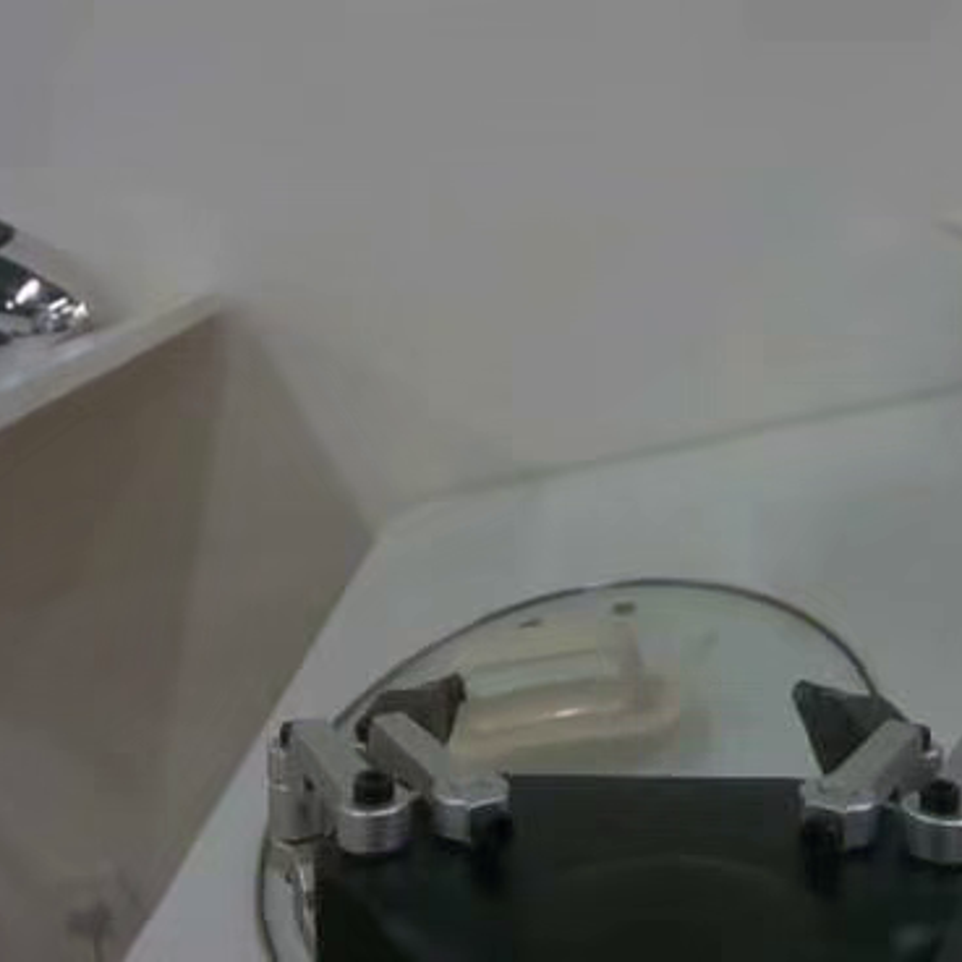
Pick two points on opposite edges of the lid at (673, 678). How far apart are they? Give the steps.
Physical size ≈ 25.6 cm
Opposite edges: (382, 678), (869, 678)
Size in pixels = 869 - 382 = 487 px
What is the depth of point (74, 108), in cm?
59.8
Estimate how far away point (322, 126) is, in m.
0.596
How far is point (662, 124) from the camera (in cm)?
58.3
